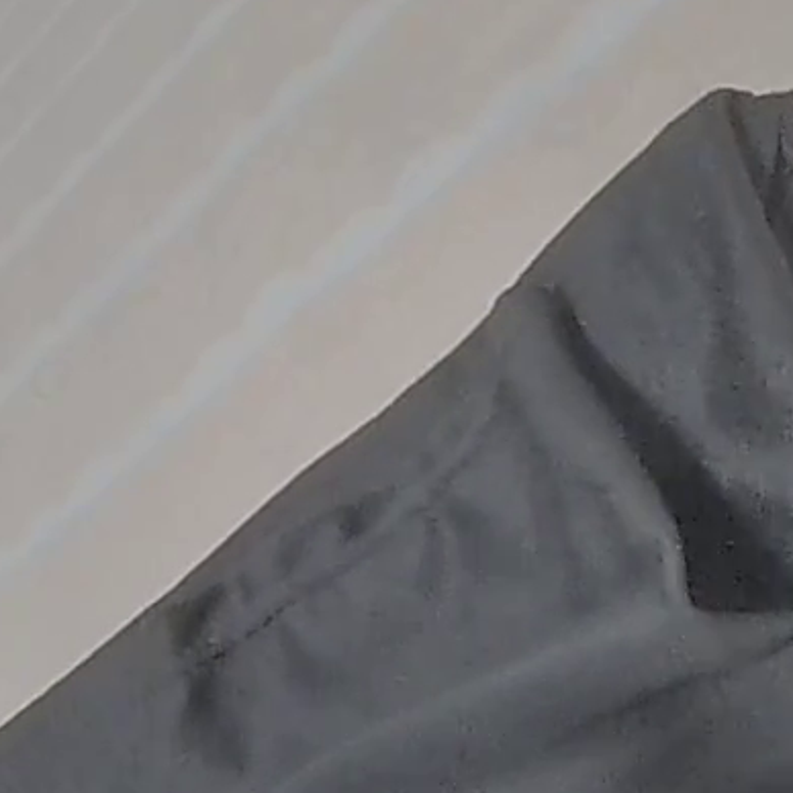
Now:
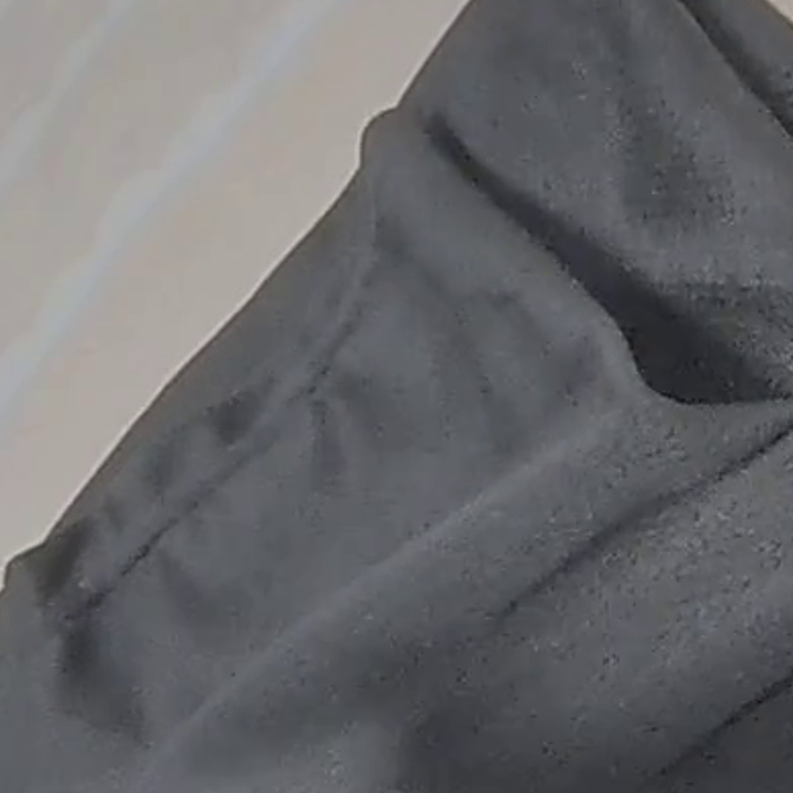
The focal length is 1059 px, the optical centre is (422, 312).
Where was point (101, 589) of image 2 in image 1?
[226, 645]
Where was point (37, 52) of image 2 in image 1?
[205, 127]
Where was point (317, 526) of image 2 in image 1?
[418, 625]
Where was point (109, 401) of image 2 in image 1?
[246, 474]
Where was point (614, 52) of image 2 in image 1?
[715, 273]
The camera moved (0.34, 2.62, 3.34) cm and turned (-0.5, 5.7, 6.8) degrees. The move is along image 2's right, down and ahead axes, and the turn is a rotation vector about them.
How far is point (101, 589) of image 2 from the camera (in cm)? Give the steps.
Same point in image 1: (226, 645)
Lens distortion: too large to triangulate
Depth by eye ≈ 20.5 cm
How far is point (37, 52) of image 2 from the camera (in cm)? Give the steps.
Same point in image 1: (205, 127)
Lens distortion: too large to triangulate
Depth by eye ≈ 32.1 cm
